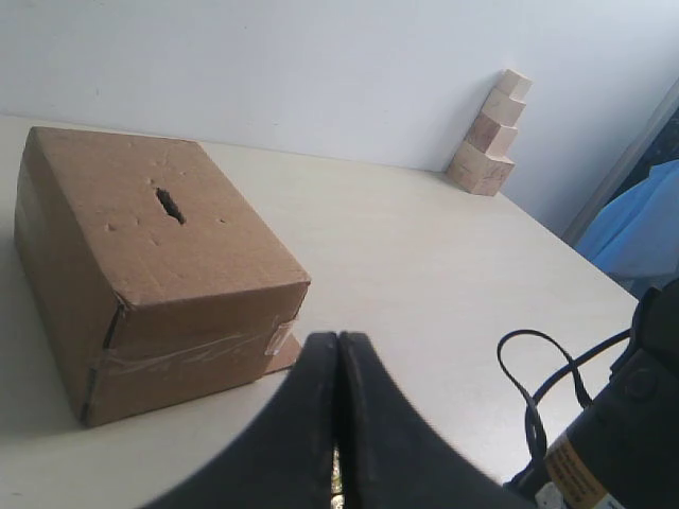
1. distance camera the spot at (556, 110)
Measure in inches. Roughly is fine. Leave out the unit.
45
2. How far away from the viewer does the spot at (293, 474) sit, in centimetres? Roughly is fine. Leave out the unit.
6
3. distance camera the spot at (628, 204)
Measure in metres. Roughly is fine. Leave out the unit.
1.91
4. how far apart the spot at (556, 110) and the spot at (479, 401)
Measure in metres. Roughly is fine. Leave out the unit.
0.84
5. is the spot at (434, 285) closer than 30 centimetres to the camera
No
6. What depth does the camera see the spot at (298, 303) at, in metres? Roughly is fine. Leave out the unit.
0.37
